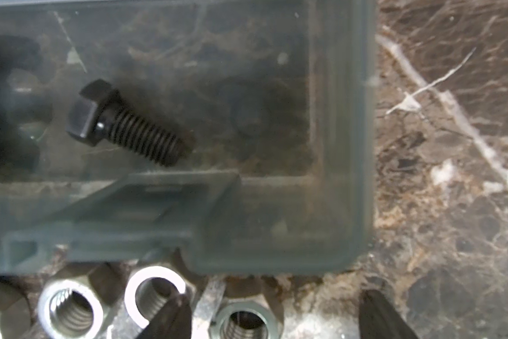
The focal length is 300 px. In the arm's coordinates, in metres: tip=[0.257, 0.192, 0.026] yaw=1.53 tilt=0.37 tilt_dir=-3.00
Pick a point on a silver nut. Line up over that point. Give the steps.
Silver nut: at (243, 329)
Going straight down, the gripper lands at: (275, 289)
Error right in the image ≈ -0.012 m
Error up in the image ≈ -0.019 m
Image right, in the arm's axes = (cos(yaw), sin(yaw)) = (cos(1.53), sin(1.53)) = (0.041, 0.999)
Image up, in the arm's axes = (-sin(yaw), cos(yaw)) = (-0.999, 0.041)
Move = error right × image right + error up × image up = -0.012 × (0.041, 0.999) + (-0.019) × (-0.999, 0.041) = (0.018, -0.013) m
New position = tip + move = (0.257, 0.192) + (0.018, -0.013) = (0.275, 0.179) m
Length of the move = √(0.018² + (-0.013)²) = 0.022 m
Lined up to begin with (within 0.02 m)? 0.022 ≥ 0.02, so no
